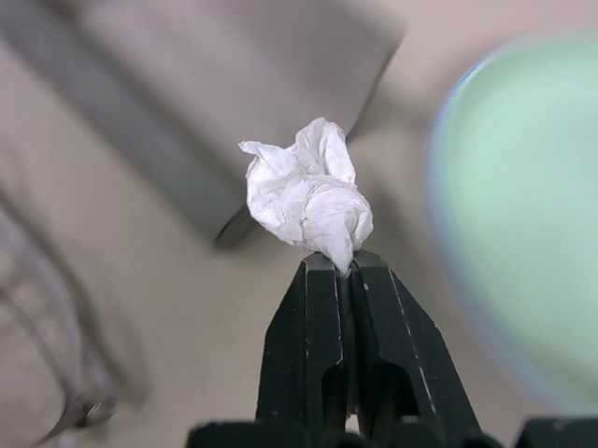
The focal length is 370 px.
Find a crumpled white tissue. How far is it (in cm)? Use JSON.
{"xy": [308, 197], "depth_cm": 10.2}
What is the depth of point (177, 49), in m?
0.196
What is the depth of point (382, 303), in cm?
7.1
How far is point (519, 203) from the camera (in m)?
0.170
